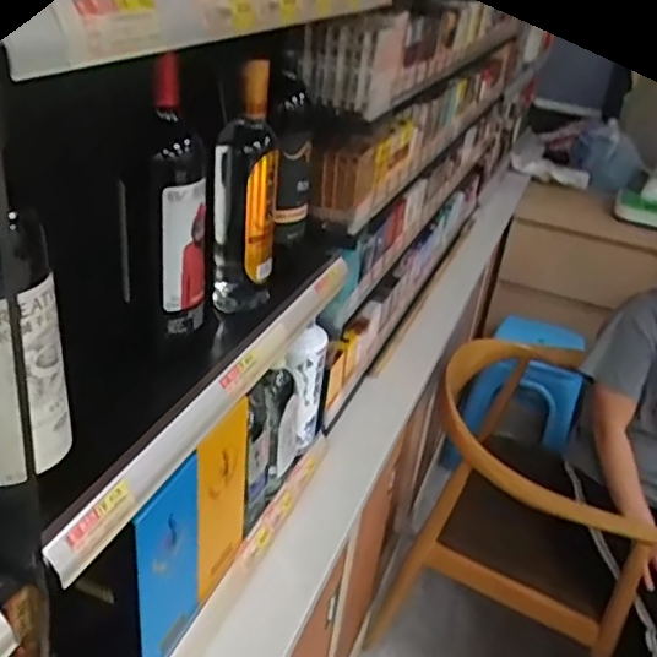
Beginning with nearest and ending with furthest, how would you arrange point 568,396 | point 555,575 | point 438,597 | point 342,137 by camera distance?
point 342,137
point 555,575
point 438,597
point 568,396

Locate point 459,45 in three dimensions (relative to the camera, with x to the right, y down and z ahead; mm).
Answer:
(214, -464, 1147)

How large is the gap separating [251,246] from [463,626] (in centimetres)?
140.4

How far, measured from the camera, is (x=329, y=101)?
83.5 centimetres

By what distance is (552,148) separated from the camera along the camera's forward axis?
227.6 cm

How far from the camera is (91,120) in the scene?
0.547 meters

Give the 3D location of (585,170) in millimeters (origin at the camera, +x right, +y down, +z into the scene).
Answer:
(792, -486, 2154)

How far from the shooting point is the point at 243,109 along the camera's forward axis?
64.0 centimetres

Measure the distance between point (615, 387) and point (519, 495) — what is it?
301 millimetres

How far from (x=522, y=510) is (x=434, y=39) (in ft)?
2.793

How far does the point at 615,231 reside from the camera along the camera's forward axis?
2111 mm

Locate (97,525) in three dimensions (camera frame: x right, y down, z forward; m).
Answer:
(-0.160, 0.136, 0.483)

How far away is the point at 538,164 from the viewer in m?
2.240

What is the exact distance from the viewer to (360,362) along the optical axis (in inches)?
46.39

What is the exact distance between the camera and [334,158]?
870 mm

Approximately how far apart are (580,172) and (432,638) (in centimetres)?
142.8

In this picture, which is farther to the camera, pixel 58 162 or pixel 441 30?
pixel 441 30

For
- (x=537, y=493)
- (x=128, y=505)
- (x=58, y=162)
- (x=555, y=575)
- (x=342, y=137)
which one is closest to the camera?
(x=128, y=505)

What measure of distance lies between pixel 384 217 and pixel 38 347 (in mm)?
687

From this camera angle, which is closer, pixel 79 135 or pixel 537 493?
pixel 79 135

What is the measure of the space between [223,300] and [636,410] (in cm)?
96.3

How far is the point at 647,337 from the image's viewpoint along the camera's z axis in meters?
1.254
